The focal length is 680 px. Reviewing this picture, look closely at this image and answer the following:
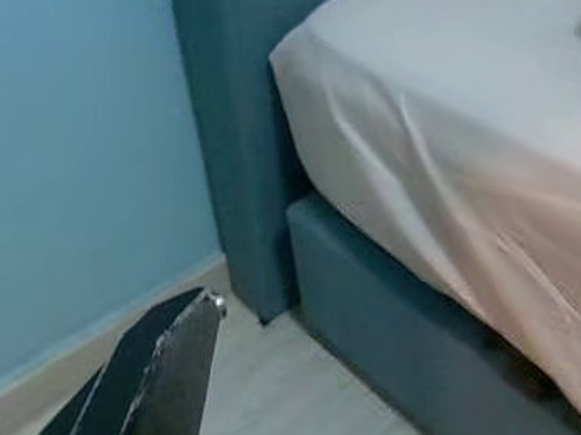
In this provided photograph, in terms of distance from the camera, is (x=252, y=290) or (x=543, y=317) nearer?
(x=543, y=317)

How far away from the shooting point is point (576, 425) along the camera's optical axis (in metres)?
0.553

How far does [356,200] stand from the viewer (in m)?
0.666

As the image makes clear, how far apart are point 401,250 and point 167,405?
55.8 centimetres

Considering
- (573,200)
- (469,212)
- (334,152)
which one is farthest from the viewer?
(334,152)

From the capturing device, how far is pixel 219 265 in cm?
93.0

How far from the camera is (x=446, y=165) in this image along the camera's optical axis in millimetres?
537

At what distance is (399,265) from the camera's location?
68.7 cm

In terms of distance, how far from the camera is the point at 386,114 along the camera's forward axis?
0.578 m

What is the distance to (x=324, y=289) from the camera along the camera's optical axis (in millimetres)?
817

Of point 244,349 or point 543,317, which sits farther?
point 244,349

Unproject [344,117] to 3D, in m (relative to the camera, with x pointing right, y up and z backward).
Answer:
(0.050, 0.093, -0.625)

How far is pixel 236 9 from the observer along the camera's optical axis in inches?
24.73

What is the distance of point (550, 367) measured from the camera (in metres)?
0.532

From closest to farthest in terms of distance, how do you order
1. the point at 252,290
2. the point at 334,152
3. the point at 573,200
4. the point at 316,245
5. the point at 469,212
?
the point at 573,200, the point at 469,212, the point at 334,152, the point at 316,245, the point at 252,290

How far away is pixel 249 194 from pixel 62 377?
1.053ft

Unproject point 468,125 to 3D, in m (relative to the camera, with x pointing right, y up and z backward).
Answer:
(0.138, 0.072, -0.516)

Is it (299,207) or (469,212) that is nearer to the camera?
(469,212)

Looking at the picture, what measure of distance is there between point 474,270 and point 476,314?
0.053 m

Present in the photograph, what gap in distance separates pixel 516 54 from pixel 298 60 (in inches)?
8.27

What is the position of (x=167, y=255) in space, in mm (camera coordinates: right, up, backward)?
(-149, -46, -859)

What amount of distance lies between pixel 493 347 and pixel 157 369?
564mm

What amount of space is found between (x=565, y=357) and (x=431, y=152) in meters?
0.194
